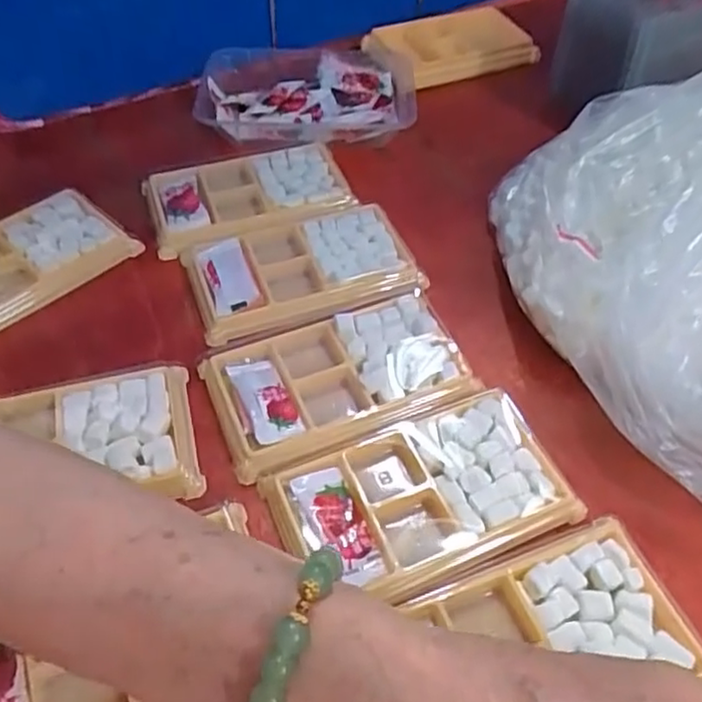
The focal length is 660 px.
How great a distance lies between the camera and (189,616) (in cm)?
18.8

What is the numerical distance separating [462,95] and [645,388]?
37.3cm

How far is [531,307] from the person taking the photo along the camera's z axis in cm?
37.3

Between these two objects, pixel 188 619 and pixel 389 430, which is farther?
pixel 389 430

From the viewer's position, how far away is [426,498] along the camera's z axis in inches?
12.45

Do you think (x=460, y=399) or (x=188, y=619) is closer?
(x=188, y=619)

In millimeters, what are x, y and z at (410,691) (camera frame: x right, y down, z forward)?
(15, 88, 171)

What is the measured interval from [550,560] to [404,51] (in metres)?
0.45

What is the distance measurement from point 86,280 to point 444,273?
0.741 ft

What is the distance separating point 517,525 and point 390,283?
162mm

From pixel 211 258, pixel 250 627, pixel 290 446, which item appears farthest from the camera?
pixel 211 258

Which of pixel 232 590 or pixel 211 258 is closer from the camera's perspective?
pixel 232 590

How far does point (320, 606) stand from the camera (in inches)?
7.33

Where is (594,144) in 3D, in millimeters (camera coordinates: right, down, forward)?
(139, -118, 378)

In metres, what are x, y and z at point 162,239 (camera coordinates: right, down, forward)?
(-0.121, -0.072, 0.427)

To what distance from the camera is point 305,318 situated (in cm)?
38.6

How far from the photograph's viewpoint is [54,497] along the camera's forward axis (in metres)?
0.21

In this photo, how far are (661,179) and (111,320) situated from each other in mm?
333

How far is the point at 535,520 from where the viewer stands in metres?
0.31

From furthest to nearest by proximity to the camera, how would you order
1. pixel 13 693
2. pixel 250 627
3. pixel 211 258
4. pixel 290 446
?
pixel 211 258, pixel 290 446, pixel 13 693, pixel 250 627

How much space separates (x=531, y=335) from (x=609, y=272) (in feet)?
0.20

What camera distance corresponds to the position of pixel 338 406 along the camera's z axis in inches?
14.10

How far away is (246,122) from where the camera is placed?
20.17 inches
